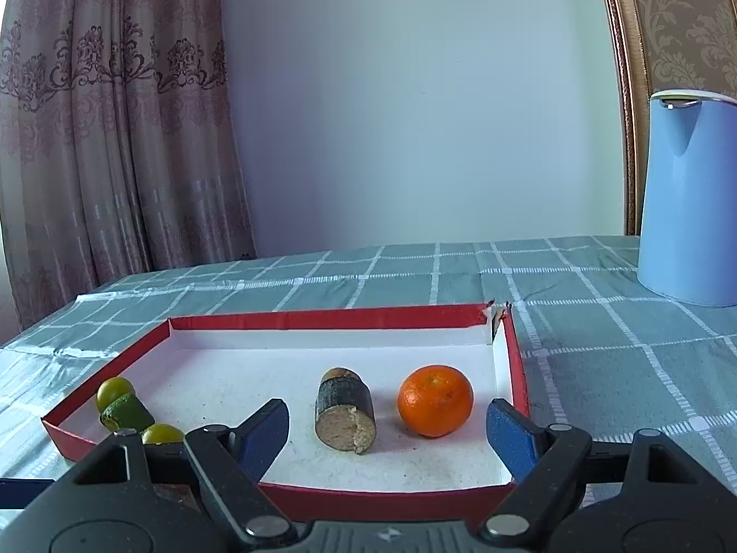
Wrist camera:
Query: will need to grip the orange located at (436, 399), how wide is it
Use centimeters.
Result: 4.3 centimeters
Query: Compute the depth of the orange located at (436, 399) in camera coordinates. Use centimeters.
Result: 22.3 centimeters
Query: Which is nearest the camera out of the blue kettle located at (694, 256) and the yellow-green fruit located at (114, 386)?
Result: the yellow-green fruit
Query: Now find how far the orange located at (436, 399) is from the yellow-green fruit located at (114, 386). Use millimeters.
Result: 236 millimeters
